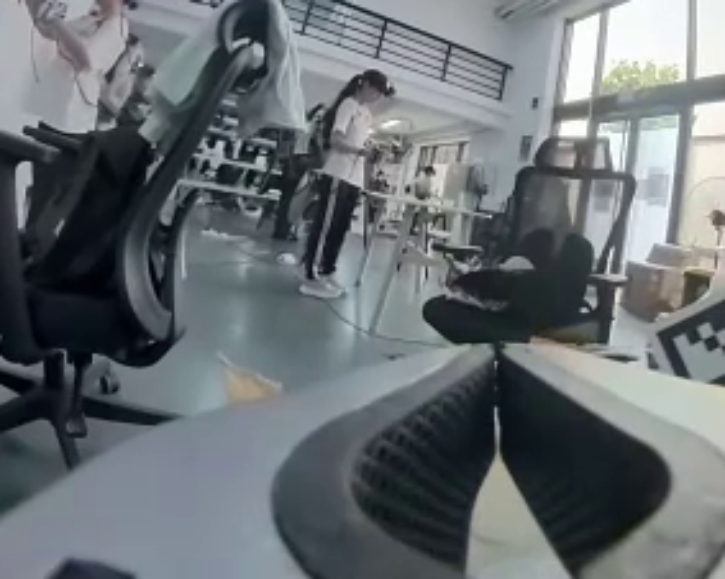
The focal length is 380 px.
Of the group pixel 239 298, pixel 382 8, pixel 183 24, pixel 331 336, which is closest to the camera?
pixel 331 336

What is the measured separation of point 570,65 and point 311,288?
5.01m

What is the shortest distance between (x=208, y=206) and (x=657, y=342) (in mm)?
5884

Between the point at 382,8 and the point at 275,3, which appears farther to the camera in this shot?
the point at 382,8

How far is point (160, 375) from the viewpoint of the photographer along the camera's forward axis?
145.5 centimetres

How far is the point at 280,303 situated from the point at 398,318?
2.341ft

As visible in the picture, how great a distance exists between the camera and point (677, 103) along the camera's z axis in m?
3.06

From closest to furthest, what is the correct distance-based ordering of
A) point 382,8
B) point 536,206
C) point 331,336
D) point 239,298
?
point 536,206, point 331,336, point 239,298, point 382,8

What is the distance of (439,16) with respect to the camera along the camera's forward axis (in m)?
5.09

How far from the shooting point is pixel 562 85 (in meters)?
4.68

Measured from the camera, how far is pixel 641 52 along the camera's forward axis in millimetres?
3366

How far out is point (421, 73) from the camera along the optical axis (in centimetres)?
525.0

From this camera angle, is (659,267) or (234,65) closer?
(234,65)

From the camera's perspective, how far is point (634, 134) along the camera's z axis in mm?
3740

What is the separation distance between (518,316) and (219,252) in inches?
109.04

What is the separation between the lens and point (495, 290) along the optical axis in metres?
1.26

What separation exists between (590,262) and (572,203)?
25.1 centimetres

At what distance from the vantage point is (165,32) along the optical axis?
4.61 meters

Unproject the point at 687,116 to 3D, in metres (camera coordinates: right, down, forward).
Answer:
(3.612, -1.734, 2.997)

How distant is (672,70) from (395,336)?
4.41 m

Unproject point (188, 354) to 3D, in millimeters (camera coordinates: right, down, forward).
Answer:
(-698, 282, 1658)

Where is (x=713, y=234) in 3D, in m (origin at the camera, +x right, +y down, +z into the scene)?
(3.420, -0.287, 2.842)

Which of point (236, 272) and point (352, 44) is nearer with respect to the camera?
point (236, 272)
